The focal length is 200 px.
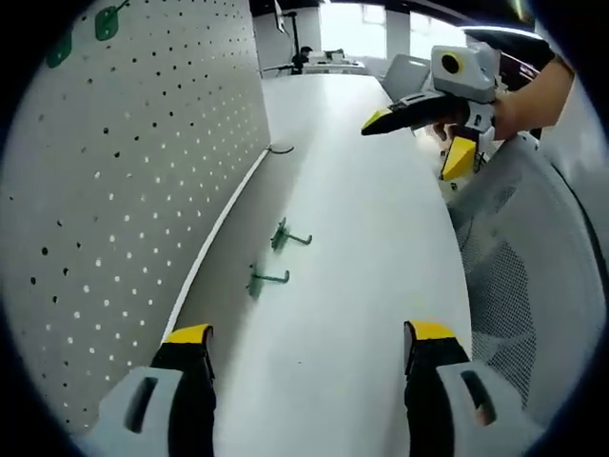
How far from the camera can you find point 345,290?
211 mm

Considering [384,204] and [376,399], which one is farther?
[384,204]

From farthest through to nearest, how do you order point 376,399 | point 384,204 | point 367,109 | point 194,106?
point 367,109
point 384,204
point 194,106
point 376,399

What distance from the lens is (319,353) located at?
171mm

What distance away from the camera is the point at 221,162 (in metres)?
0.265

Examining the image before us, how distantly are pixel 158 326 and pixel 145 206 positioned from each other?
0.134 m

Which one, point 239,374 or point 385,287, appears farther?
point 385,287

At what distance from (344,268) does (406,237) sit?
9.9cm

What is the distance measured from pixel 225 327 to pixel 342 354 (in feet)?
0.413

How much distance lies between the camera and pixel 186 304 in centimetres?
20.8

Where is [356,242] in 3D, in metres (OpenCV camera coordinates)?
(0.063, 0.012, 0.249)

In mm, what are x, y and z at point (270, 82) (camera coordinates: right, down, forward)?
(-274, -1142, 1200)

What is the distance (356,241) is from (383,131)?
0.139m

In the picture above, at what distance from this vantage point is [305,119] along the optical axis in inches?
21.07

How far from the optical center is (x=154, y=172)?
0.499 feet

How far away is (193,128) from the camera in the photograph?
19.1 centimetres

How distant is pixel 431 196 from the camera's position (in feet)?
0.965

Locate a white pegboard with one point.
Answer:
(124, 190)
